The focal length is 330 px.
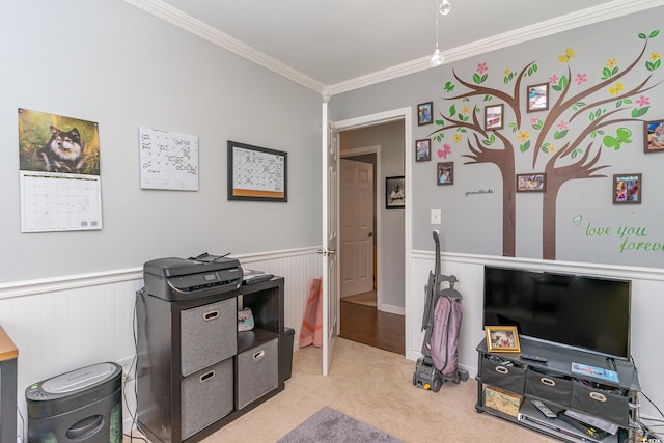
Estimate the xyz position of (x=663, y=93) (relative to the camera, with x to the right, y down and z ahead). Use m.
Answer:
(1.90, -0.73, 1.86)

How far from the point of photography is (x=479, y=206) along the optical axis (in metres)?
2.46

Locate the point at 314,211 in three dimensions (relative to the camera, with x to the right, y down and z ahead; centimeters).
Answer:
(-17, -10, 323)

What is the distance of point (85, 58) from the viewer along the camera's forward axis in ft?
5.61

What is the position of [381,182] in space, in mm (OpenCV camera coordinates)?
(654, -523, 4316)

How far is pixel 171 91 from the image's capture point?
2068 mm

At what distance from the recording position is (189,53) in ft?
7.07

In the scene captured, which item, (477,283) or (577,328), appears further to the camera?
(477,283)

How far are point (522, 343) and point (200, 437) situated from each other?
2012 mm

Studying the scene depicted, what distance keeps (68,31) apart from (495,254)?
291cm

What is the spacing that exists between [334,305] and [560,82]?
2438mm

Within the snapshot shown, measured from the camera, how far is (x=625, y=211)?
6.43 ft

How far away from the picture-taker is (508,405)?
1.95 metres

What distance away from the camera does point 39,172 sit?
1567 mm

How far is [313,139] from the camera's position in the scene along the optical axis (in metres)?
3.20

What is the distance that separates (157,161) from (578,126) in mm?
2676

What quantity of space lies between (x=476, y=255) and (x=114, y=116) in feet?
8.35

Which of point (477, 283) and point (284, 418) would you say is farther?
point (477, 283)

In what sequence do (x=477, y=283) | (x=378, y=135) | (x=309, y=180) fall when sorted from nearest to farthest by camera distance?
(x=477, y=283) < (x=309, y=180) < (x=378, y=135)

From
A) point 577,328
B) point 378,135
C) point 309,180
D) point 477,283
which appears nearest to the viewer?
point 577,328

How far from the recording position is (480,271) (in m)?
2.45

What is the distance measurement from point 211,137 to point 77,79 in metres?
0.78
